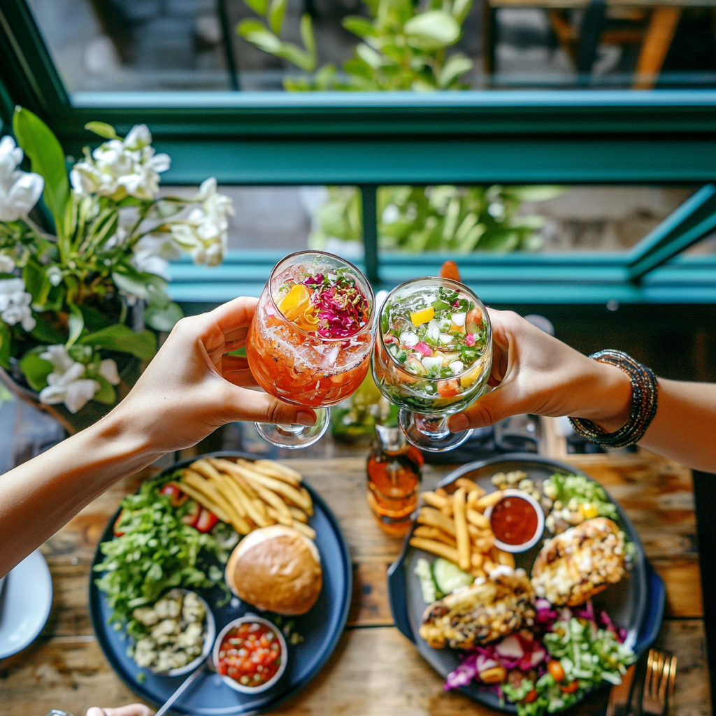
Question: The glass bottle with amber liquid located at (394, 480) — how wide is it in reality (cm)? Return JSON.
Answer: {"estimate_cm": 5}

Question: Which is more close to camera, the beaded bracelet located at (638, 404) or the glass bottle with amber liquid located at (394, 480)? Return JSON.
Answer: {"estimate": "beaded bracelet"}

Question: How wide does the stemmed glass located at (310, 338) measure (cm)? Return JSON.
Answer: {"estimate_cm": 8}

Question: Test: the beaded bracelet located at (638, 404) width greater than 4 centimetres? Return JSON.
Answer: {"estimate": true}

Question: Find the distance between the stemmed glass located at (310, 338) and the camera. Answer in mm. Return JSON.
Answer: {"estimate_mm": 558}

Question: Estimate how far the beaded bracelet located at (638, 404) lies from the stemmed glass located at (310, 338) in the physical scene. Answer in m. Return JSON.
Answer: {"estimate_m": 0.29}

